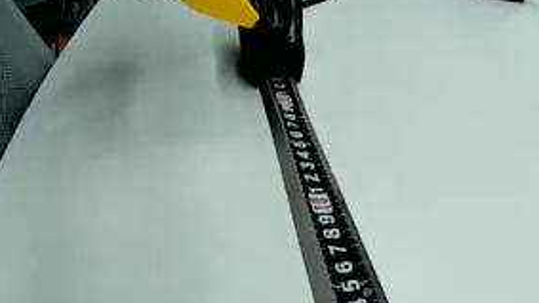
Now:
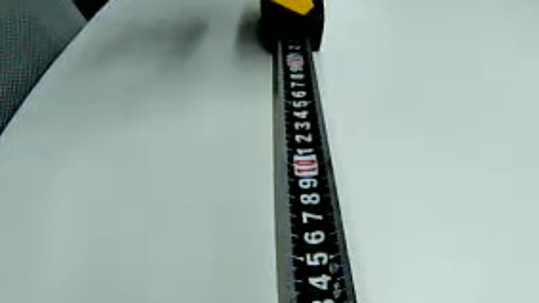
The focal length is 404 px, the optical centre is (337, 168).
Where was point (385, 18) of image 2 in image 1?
[353, 43]
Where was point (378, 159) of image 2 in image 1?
[375, 183]
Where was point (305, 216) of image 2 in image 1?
[331, 249]
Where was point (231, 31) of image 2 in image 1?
[208, 63]
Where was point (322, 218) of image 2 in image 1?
[347, 250]
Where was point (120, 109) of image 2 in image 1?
[115, 149]
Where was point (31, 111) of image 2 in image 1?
[16, 154]
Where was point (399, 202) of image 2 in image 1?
[401, 221]
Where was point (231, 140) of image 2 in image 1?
[236, 175]
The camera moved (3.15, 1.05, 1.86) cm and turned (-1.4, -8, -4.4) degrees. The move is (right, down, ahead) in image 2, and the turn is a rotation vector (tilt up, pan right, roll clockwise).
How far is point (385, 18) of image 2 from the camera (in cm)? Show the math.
Same point in image 1: (353, 43)
Lens distortion: too large to triangulate
Depth ~ 33.0 cm
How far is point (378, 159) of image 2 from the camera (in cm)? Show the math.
Same point in image 1: (375, 183)
Lens distortion: small
Corrected for the turn = (375, 183) rotated by (1.4, 8, 4.4) degrees = (432, 178)
Parallax in x = 432 - 378 = 54 px
Pixels from centre = 432 - 337 = 95 px
Depth = (focal length * move right - pixels from centre * move ahead) / parallax = (404 * 3.15 - 95 * 1.86) / 54 = (1272.6 - 176.7) / 54 = 1095.9 / 54 = 20.3 cm
